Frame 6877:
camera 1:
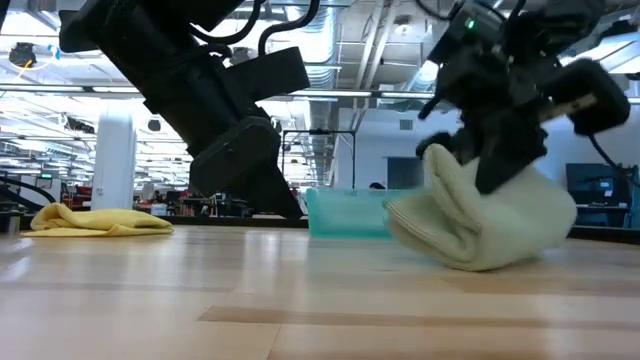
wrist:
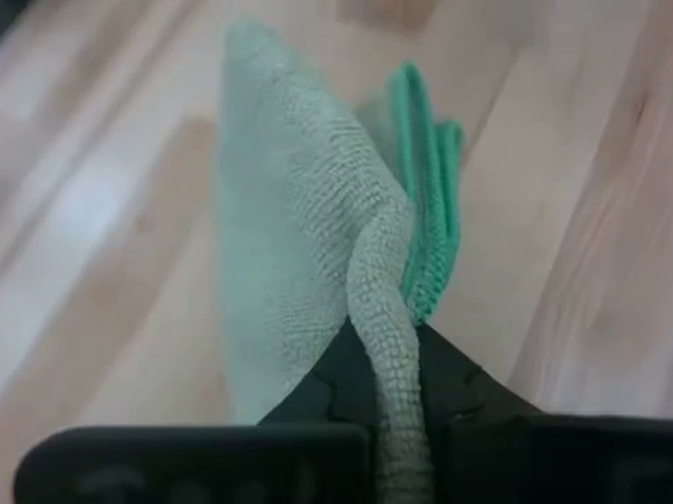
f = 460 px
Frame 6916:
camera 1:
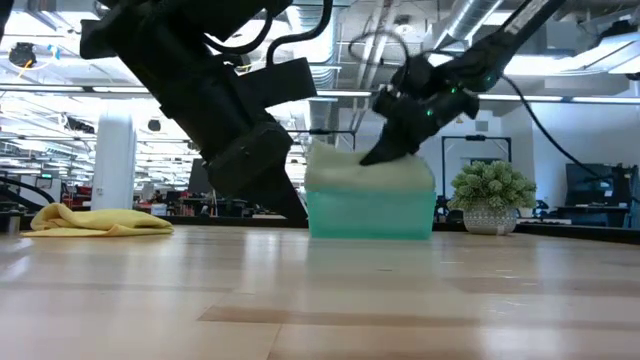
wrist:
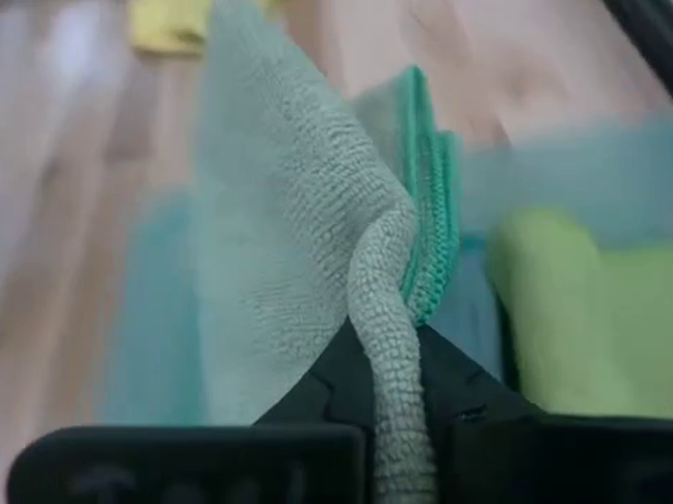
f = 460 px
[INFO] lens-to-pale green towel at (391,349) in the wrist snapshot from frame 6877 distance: 8.5 cm
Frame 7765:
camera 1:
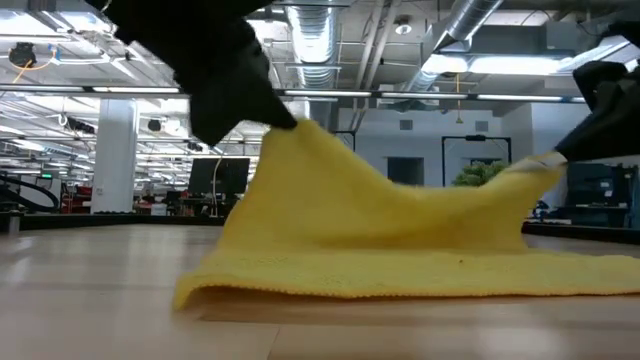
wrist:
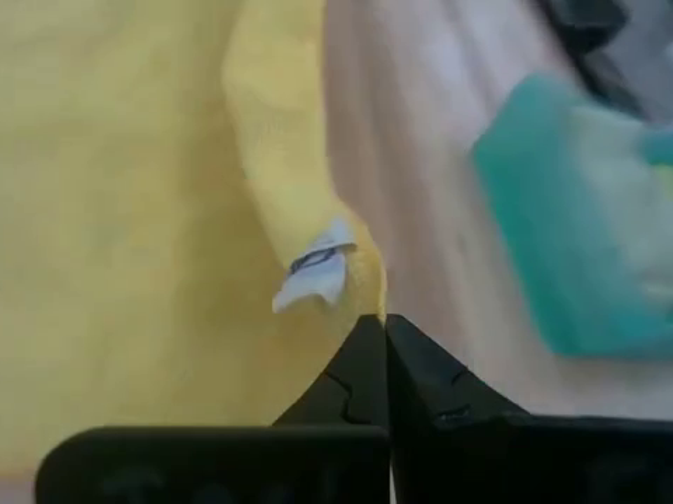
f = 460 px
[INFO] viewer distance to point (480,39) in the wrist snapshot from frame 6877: 20.0 cm
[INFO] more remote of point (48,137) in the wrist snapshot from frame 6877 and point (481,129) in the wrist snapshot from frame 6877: Point (48,137) in the wrist snapshot from frame 6877
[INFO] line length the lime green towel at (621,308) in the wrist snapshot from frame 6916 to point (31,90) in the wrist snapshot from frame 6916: 45.2 cm
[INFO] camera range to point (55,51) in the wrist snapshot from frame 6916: 40.5 cm
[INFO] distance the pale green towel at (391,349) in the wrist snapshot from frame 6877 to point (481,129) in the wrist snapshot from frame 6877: 13.1 cm
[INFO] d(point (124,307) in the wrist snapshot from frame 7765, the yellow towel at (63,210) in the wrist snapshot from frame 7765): 4.7 cm
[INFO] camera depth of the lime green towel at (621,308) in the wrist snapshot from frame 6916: 20.3 cm
